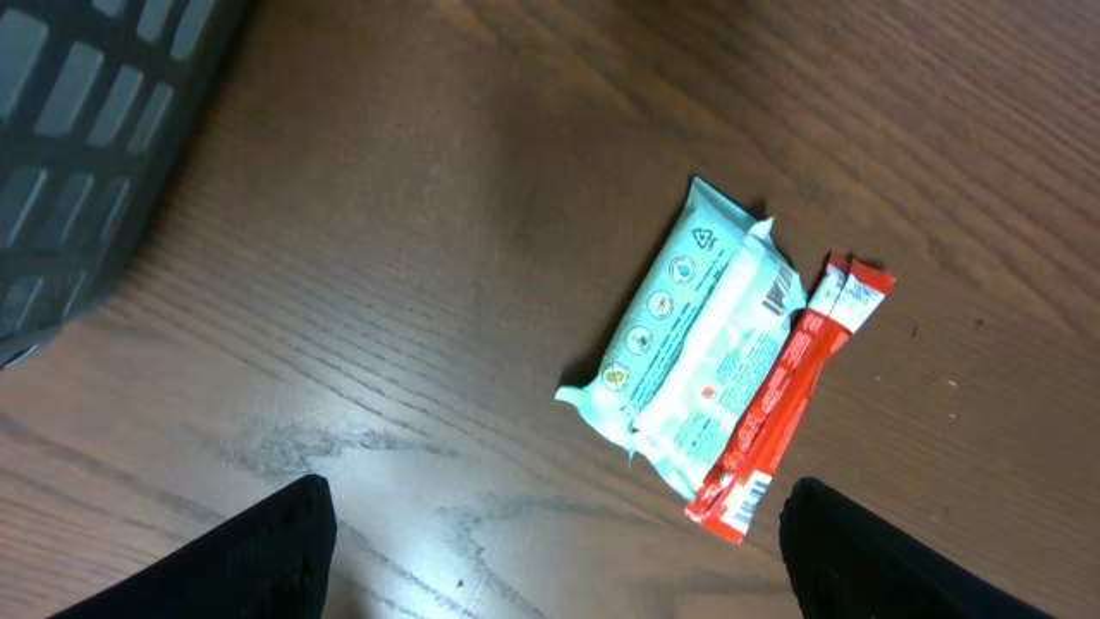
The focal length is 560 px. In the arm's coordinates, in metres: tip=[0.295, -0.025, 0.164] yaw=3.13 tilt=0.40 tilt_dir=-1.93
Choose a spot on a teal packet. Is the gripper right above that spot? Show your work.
Teal packet: pixel (688, 327)
Going straight down, the gripper lands at: (498, 350)
Error right in the image ≈ 0.084 m
Error up in the image ≈ 0.014 m
Image right, in the arm's axes = (cos(yaw), sin(yaw)) = (cos(3.13), sin(3.13)) = (-1.000, 0.012)
Image up, in the arm's axes = (-sin(yaw), cos(yaw)) = (-0.012, -1.000)
Move = error right × image right + error up × image up = 0.084 × (-1.000, 0.012) + 0.014 × (-0.012, -1.000) = (-0.084, -0.013) m
Goal = tip + move = (0.295, -0.025) + (-0.084, -0.013) = (0.211, -0.038) m
Length of the move = √((-0.084)² + (-0.013)²) = 0.085 m
Lined up (within 0.02 m)? 0.085 ≥ 0.02, so no
